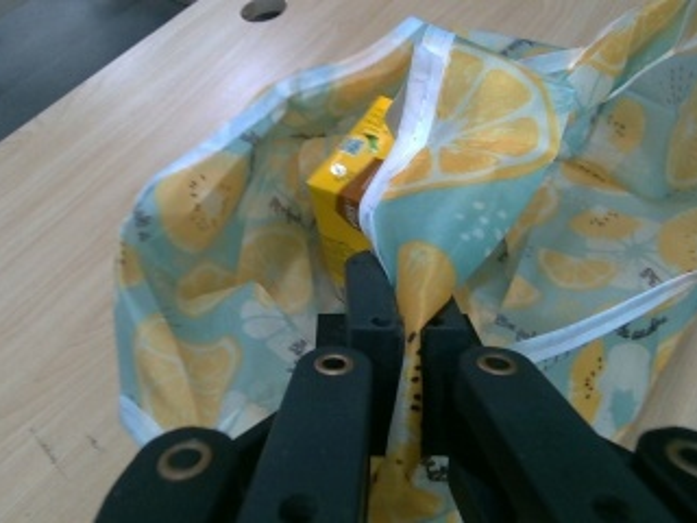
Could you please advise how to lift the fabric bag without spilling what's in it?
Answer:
Gather the edges together and lift gently.
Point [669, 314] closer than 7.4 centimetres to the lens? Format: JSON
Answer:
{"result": false}
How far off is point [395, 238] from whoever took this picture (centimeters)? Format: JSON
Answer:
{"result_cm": 9.6}
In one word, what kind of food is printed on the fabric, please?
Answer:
Fruit
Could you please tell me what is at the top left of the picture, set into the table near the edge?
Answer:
It is a round, dark hole in the tabletop.
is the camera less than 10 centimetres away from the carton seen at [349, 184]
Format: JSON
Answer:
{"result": false}
